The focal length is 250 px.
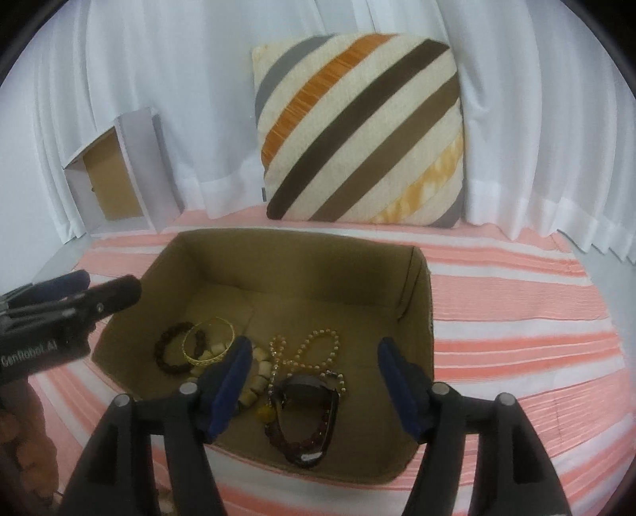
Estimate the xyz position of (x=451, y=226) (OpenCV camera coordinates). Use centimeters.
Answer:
(25.1, -8.5, 39.0)

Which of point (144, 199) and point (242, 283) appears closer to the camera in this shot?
point (242, 283)

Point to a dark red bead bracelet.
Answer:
(296, 441)

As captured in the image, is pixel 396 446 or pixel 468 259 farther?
pixel 468 259

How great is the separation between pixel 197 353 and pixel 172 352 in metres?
0.041

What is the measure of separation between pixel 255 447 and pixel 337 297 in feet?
0.592

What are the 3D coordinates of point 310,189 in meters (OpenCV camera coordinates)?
(-0.006, -0.145, 0.407)

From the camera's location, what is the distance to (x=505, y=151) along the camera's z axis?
29.0cm

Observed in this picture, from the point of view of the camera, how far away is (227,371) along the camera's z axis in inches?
3.31

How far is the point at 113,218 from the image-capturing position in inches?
25.39

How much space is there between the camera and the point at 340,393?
0.198 m

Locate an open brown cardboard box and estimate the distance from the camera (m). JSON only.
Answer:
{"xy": [301, 257], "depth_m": 0.252}

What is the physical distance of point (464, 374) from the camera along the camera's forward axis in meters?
0.200

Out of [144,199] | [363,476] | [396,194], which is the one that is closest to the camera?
[363,476]

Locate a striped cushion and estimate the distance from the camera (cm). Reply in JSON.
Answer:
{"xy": [359, 131], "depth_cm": 33.3}

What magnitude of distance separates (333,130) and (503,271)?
35.1 centimetres

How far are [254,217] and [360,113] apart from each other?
0.949 ft

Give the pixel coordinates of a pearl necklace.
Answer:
[318, 347]

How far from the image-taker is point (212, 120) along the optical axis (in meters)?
0.384

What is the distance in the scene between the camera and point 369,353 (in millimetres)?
229

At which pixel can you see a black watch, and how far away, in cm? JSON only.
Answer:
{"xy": [308, 386], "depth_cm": 17.2}

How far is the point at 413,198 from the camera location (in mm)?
366

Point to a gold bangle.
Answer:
(210, 343)
